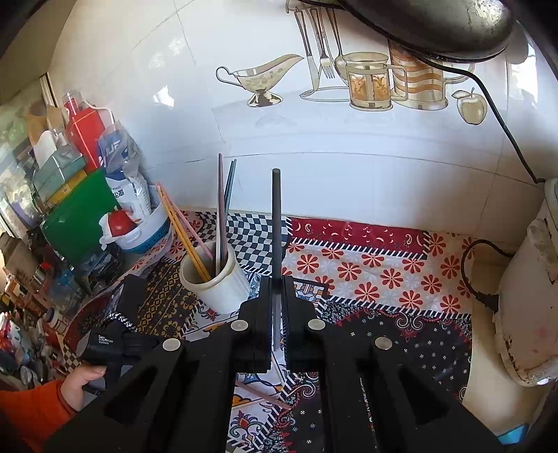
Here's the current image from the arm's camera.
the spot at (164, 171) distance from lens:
18.7 inches.
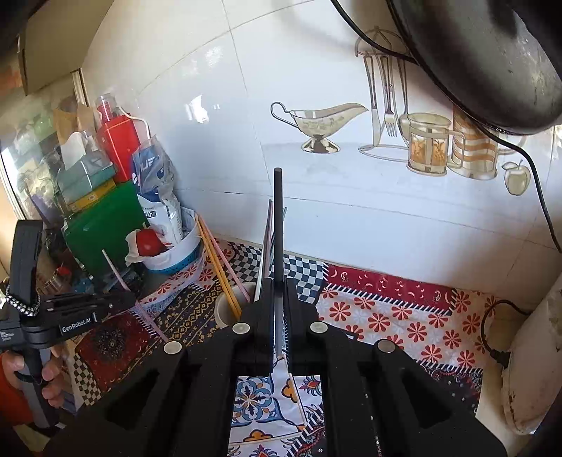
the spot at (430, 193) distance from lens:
8.8 inches.
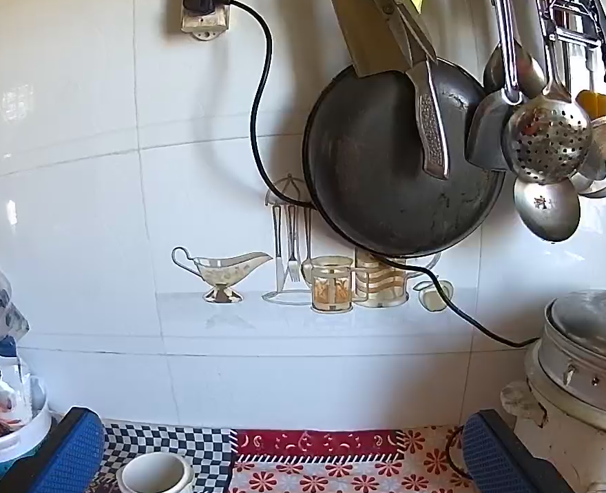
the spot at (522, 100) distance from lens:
15.9 inches.
